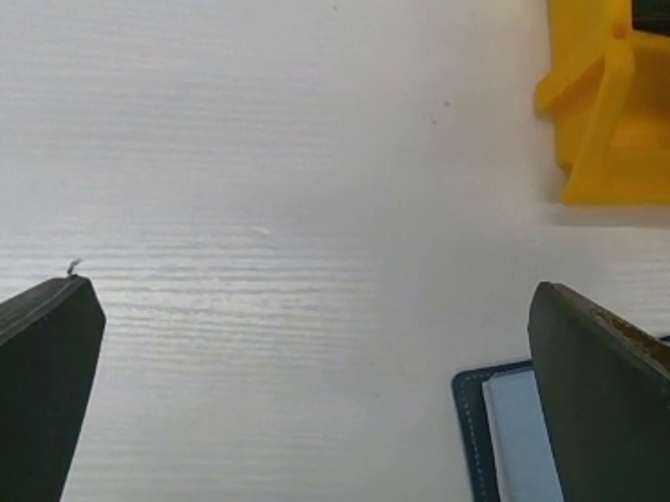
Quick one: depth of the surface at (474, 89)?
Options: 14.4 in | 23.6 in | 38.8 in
14.4 in
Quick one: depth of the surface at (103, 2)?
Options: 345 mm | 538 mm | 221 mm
345 mm
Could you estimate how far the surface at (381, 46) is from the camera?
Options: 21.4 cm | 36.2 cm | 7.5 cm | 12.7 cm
36.2 cm
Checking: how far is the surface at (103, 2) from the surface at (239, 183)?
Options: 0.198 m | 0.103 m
0.103 m
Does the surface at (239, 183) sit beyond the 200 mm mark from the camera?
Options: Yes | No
Yes
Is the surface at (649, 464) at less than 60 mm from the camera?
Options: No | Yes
No
